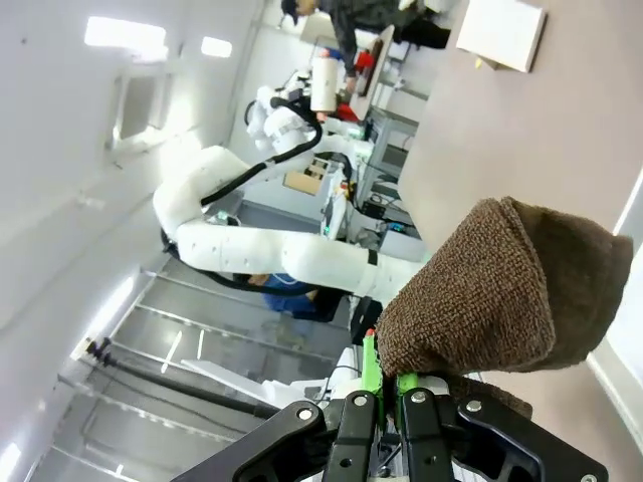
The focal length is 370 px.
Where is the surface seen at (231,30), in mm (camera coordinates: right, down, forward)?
(-1088, -2846, 4042)

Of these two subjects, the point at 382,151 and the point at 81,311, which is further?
the point at 81,311

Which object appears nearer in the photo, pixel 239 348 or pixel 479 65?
pixel 479 65

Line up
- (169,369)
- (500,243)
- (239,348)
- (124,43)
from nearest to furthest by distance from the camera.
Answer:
(500,243) < (124,43) < (169,369) < (239,348)

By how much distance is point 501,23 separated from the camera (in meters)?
0.401

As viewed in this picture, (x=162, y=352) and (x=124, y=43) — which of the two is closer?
(x=124, y=43)

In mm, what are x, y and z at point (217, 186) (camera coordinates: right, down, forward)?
(-238, -159, 853)

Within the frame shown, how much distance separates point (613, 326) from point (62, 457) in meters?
3.268

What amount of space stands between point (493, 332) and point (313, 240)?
0.706 m

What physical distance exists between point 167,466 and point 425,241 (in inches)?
104.87

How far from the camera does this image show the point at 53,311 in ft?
6.908

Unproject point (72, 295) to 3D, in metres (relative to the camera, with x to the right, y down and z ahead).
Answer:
(-1.844, 0.331, 2.346)

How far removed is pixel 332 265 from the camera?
79.7 centimetres

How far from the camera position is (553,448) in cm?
6.6

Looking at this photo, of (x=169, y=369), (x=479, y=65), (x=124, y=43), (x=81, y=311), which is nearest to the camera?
(x=479, y=65)

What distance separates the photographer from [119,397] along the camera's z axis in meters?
2.485

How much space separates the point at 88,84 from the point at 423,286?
2526 millimetres

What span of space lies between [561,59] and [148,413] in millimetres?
3079

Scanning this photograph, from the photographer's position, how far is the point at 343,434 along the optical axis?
0.085 m

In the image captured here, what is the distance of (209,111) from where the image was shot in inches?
170.78

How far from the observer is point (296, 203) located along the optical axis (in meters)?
5.384

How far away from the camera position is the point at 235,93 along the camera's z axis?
16.741 feet

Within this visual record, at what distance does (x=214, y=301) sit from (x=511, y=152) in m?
3.725
